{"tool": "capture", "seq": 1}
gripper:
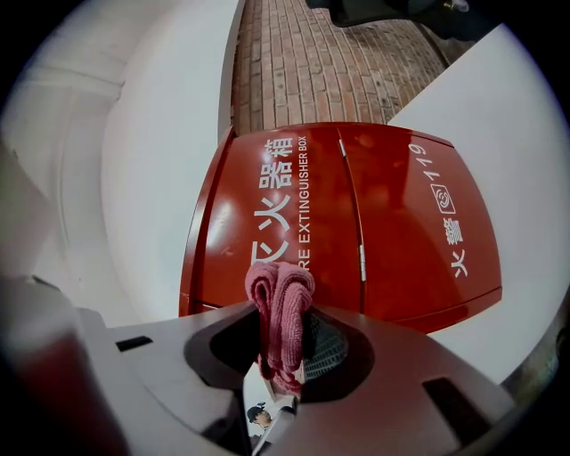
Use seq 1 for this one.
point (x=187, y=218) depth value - 53.0 centimeters
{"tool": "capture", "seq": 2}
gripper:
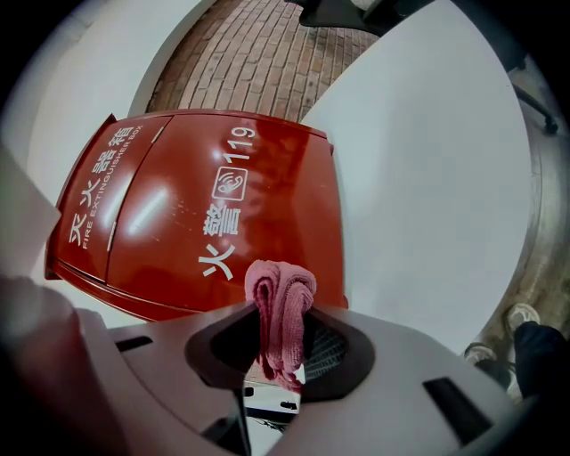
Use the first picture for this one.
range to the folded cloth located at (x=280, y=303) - 8.4 centimeters
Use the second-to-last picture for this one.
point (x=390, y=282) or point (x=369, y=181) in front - point (x=390, y=282)
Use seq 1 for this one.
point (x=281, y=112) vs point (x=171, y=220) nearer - point (x=281, y=112)
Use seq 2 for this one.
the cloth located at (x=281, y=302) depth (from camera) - 8.5 centimeters
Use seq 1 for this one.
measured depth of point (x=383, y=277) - 11.5 centimeters
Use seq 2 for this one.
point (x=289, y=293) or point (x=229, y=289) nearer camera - point (x=289, y=293)
